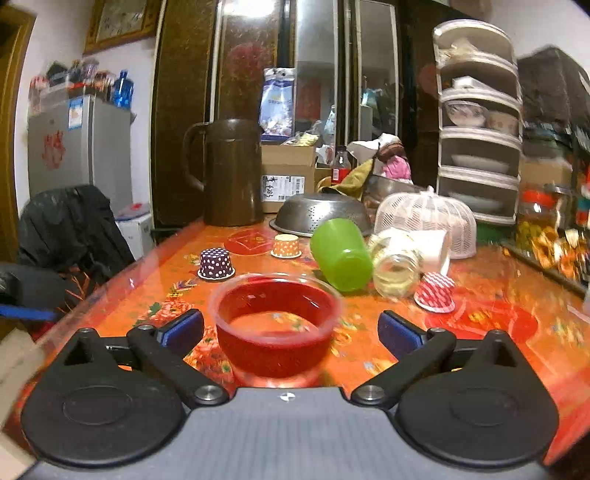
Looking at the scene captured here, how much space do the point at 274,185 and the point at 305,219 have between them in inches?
9.00

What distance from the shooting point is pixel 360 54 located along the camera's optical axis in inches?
41.67

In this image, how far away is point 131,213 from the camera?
1252 mm

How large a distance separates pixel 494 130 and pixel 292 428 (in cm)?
71.4

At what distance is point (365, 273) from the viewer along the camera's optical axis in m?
0.299

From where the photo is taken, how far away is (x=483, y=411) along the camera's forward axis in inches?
1.59

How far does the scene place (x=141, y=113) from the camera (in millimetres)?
1485

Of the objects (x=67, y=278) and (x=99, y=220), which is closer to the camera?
(x=67, y=278)

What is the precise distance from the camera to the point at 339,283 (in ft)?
0.994

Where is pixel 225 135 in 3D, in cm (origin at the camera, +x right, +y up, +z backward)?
(-14.8, 25.2, -57.6)

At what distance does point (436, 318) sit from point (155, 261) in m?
0.397

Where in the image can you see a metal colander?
(320,214)

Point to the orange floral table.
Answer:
(553,354)

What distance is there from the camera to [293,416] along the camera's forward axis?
1.95 inches

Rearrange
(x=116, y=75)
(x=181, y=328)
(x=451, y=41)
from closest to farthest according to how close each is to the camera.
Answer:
1. (x=181, y=328)
2. (x=451, y=41)
3. (x=116, y=75)

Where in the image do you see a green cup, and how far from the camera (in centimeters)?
(340, 254), 29.8 centimeters

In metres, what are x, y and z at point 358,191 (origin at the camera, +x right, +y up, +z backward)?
(0.187, 0.154, -0.741)

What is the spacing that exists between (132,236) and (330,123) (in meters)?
1.050

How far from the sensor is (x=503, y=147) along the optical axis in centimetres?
46.3

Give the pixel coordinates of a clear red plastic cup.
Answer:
(274,325)

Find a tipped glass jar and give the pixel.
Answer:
(396, 269)

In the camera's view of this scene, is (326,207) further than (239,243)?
Yes
